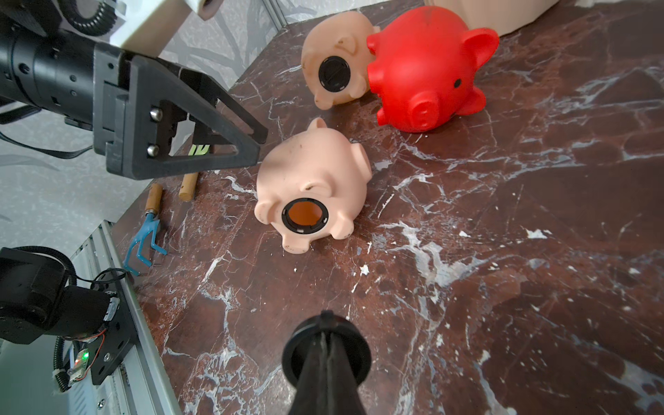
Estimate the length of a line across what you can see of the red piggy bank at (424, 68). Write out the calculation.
Actual span ≈ 10.6 cm
Opposite edges: (367, 71), (479, 67)
Span in pixels = √((479 - 367)² + (71 - 67)²) = 112 px
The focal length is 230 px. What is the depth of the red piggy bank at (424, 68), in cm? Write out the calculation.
Distance from the camera = focal length × actual span / span in pixels = 230 × 10.6 / 112 = 21.8 cm
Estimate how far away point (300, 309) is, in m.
0.246
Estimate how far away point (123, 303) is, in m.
0.375
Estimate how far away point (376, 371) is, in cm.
19.0
